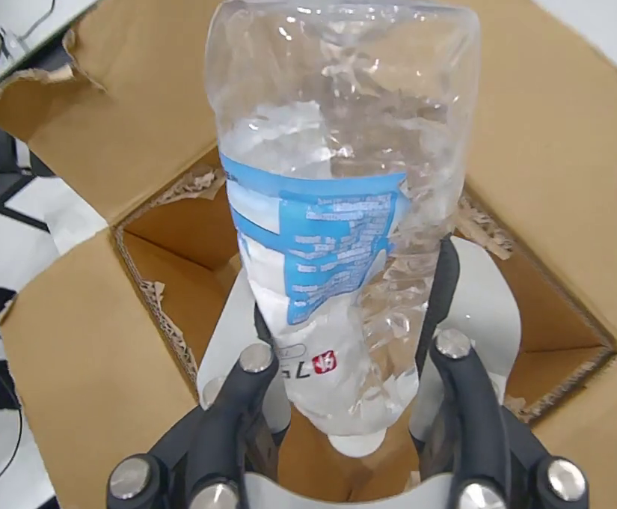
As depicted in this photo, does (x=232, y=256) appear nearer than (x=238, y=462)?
No

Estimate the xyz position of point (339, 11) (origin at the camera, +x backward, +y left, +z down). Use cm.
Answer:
(-7.5, -0.6, -5.1)

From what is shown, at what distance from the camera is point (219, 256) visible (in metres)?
0.436

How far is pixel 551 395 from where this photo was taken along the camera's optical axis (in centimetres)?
20.3

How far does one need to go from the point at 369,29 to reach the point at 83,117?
277 mm

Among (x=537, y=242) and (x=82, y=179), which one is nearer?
(x=537, y=242)

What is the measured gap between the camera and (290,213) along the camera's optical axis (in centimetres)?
8.0

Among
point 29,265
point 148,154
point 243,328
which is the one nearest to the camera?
point 243,328

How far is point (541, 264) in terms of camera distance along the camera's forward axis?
0.212m

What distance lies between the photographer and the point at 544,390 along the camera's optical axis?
212 mm

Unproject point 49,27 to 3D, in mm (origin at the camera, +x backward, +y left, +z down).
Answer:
(-1479, 1010, -877)

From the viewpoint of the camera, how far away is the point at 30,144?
0.288m

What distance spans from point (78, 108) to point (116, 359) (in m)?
0.182

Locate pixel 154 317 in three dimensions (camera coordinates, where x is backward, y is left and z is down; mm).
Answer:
(-282, 110, 47)

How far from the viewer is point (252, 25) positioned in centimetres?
7.7

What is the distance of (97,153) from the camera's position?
0.292m

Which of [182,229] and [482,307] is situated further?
[182,229]

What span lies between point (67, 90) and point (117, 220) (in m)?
0.098

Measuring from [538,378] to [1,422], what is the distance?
143.3 cm

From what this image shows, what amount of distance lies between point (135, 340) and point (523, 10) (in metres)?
0.361

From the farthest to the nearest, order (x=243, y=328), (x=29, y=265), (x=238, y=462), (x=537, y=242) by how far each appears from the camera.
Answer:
(x=29, y=265) > (x=537, y=242) > (x=243, y=328) > (x=238, y=462)

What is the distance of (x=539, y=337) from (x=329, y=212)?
0.952ft

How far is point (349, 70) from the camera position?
0.252 ft
